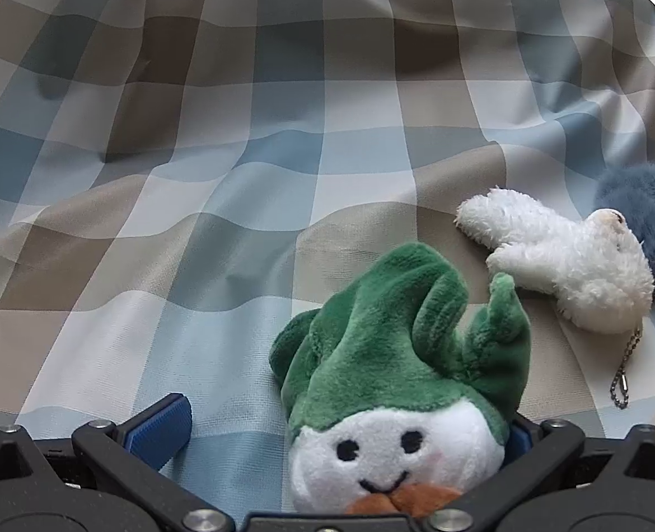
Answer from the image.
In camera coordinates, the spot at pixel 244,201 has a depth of 23.9 centimetres.
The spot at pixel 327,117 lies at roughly 32.8 centimetres from the camera.
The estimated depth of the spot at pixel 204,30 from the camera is 31.2 centimetres.
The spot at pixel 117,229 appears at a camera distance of 23.2 centimetres.
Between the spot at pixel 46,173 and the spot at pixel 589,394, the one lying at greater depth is the spot at pixel 46,173.
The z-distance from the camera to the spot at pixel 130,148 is 31.5 centimetres.
